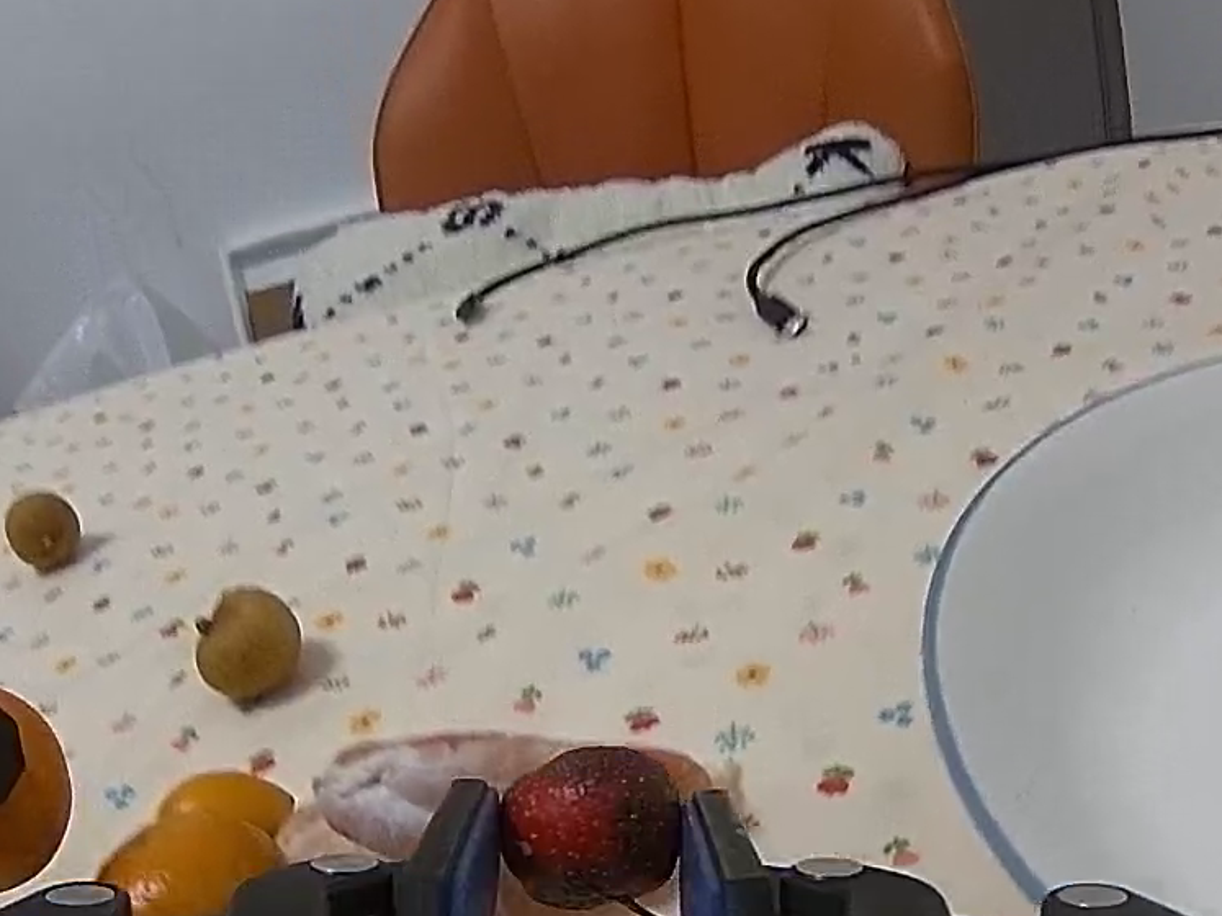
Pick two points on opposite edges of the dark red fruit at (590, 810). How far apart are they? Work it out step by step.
True span: about 1.8 cm
Endpoints: (590, 748), (590, 905)
Apparent span = 905 - 748 = 157 px
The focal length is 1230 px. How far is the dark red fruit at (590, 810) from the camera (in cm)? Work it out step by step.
Depth = focal length * true span / apparent span = 1230 * 1.8 / 157 = 14.1 cm
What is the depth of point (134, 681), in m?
0.320
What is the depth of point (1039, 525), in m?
0.229
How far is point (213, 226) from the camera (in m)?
1.754
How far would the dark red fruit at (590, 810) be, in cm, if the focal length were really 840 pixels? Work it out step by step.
Depth = focal length * true span / apparent span = 840 * 1.8 / 157 = 9.6 cm
